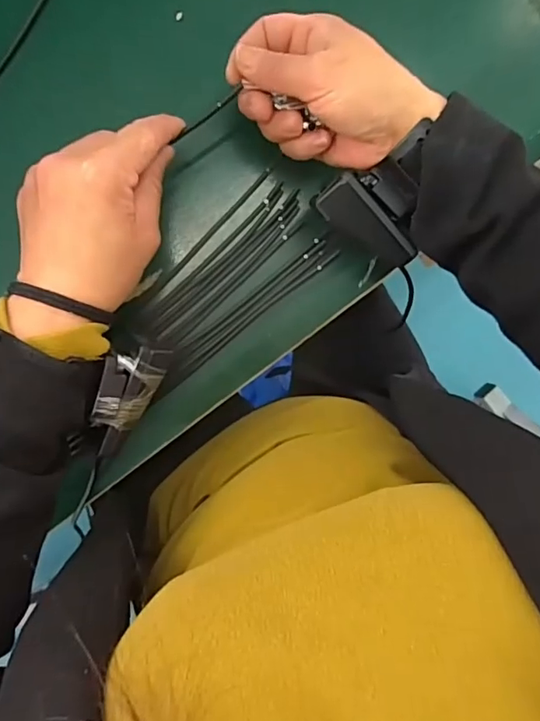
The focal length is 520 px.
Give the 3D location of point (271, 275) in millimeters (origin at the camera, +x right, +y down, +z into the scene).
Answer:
(1, -62, 370)

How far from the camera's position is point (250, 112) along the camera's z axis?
12.11 inches

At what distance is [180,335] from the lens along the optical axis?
361 mm

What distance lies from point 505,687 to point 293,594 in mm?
70

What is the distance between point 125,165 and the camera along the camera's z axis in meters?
0.260

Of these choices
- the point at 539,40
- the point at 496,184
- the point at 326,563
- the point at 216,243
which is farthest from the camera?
the point at 539,40

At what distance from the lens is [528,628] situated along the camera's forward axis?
16.1cm

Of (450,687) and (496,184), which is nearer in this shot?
(450,687)

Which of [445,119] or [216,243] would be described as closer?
[445,119]

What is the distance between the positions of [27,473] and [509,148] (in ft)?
0.980

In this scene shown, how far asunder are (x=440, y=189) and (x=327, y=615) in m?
0.214

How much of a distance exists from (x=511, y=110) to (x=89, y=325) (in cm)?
42.9

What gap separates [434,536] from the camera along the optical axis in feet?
0.615

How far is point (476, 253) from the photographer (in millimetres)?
292

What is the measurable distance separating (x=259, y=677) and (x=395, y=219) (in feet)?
0.813

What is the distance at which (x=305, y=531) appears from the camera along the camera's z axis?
8.40 inches

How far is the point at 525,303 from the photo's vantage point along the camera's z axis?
285 mm

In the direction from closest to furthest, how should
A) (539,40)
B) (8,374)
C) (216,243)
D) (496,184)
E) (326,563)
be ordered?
(326,563) < (8,374) < (496,184) < (216,243) < (539,40)

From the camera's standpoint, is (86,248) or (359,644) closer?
(359,644)

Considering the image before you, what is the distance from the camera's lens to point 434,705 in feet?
0.514

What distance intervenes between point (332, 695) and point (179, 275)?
27.1 cm

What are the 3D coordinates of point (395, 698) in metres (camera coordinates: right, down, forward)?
(0.038, 0.101, 0.160)

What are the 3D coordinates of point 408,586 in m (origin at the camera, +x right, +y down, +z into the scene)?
(0.047, 0.076, 0.177)
